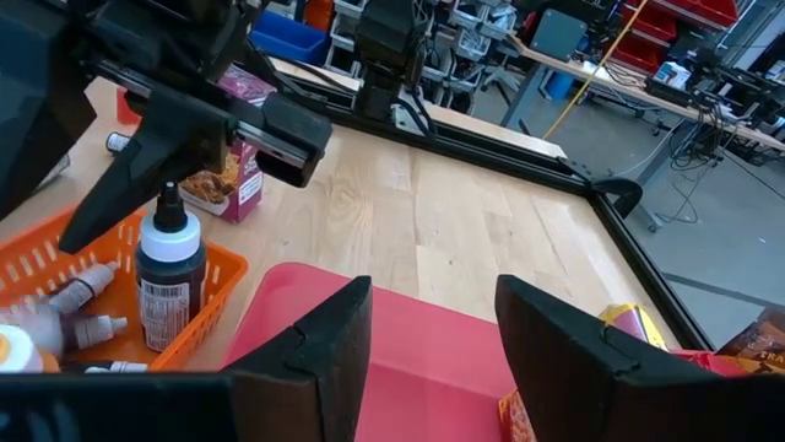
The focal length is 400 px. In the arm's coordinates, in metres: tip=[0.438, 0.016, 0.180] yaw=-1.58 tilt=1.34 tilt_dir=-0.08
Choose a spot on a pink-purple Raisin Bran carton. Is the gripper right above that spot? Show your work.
Pink-purple Raisin Bran carton: at (225, 194)
Spot straight below the gripper: below the image
Error right in the image ≈ -0.119 m
Error up in the image ≈ 0.203 m
Image right, in the arm's axes = (cos(yaw), sin(yaw)) = (cos(-1.58), sin(-1.58)) = (-0.009, -1.000)
Image up, in the arm's axes = (-sin(yaw), cos(yaw)) = (1.000, -0.009)
Move = error right × image right + error up × image up = -0.119 × (-0.009, -1.000) + 0.203 × (1.000, -0.009) = (0.204, 0.117) m
Target = tip + move = (0.438, 0.016) + (0.204, 0.117) = (0.642, 0.133) m
Distance to move = √(0.204² + 0.117²) = 0.235 m
Lined up (within 0.02 m)? 0.235 ≥ 0.02, so no
